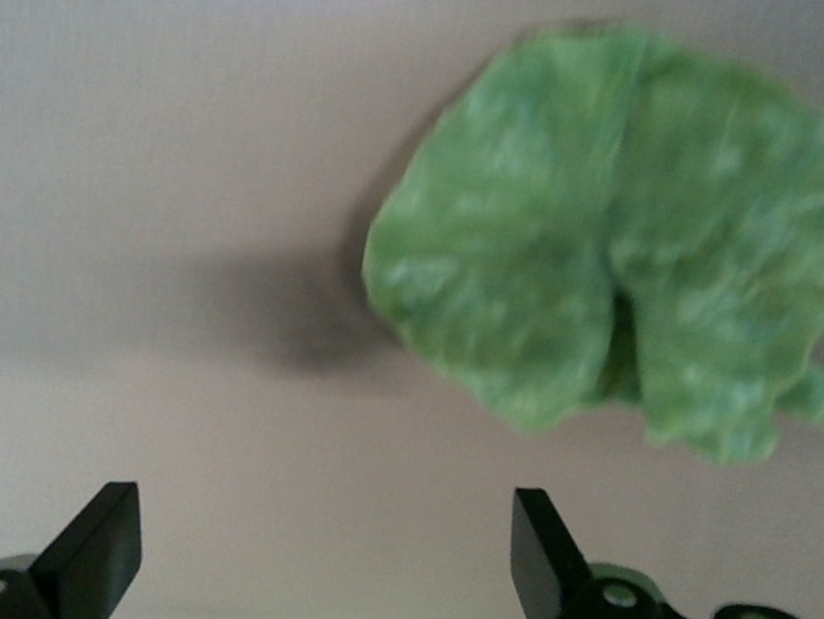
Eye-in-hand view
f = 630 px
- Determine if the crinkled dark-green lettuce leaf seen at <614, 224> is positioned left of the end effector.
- no
